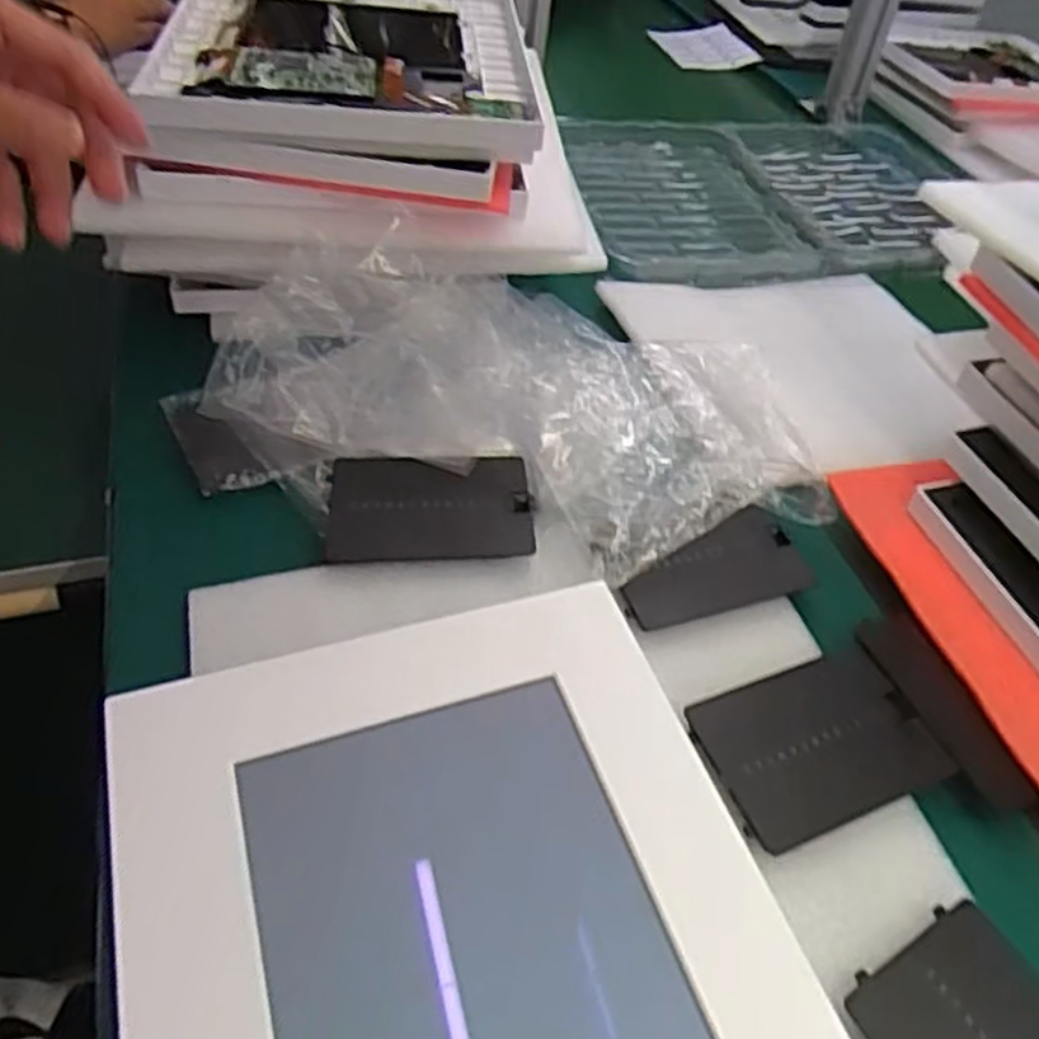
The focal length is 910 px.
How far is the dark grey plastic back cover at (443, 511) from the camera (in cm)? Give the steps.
Endpoints: (325, 518), (533, 515)
Physical span ~ 12.7 cm
Apparent span = sqrt((533 - 325)**2 + (518 - 515)**2) = 208 px
Depth = focal length * physical span / apparent span = 910 * 12.7 / 208 = 55.6 cm
